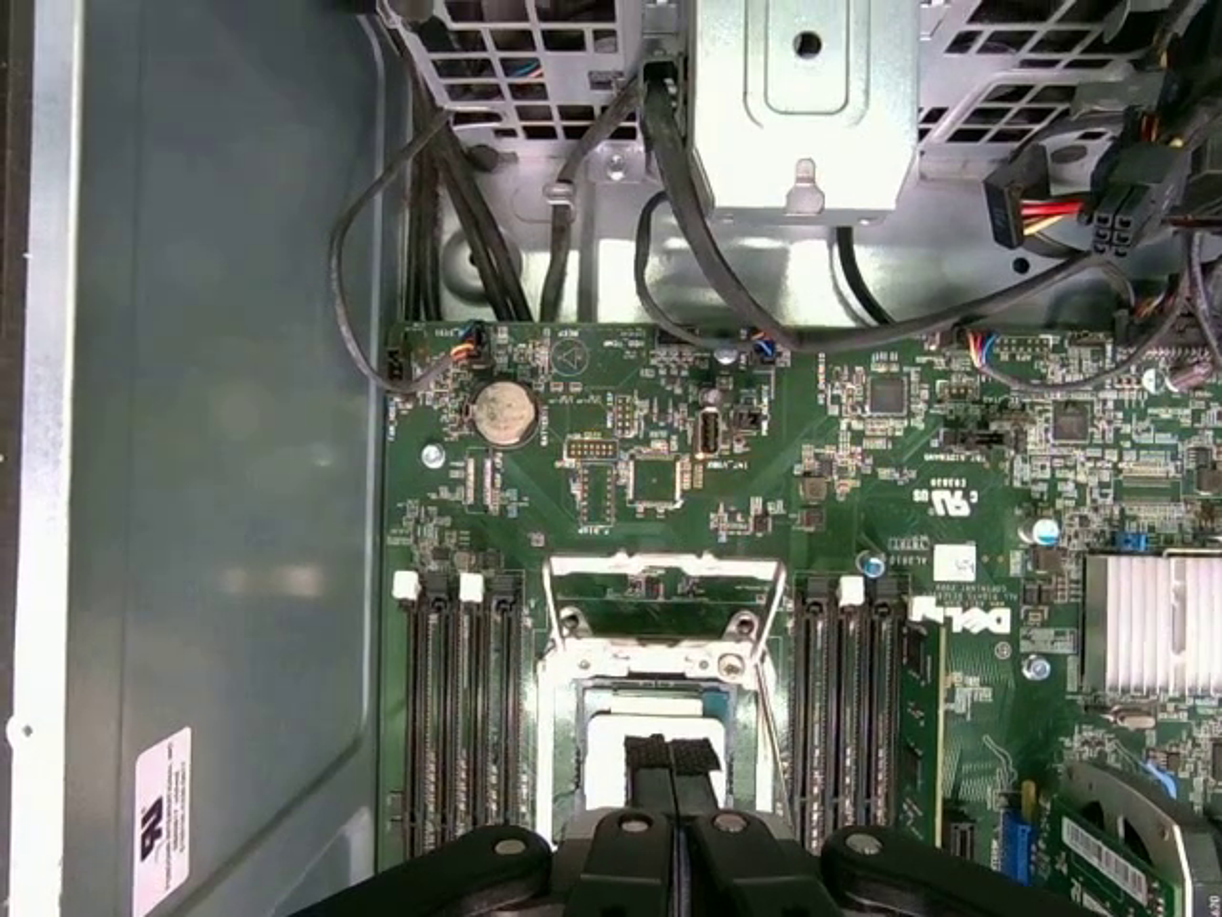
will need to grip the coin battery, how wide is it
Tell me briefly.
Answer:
For the coin battery, the width is 22 mm.
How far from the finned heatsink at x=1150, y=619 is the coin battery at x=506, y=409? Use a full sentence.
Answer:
From the coin battery to the finned heatsink it is 209 mm.
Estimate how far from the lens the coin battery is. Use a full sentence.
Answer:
The coin battery lies at roughly 241 mm from the camera.
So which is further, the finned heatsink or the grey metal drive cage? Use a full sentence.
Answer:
Out of the finned heatsink and the grey metal drive cage, the one further from the camera is the finned heatsink.
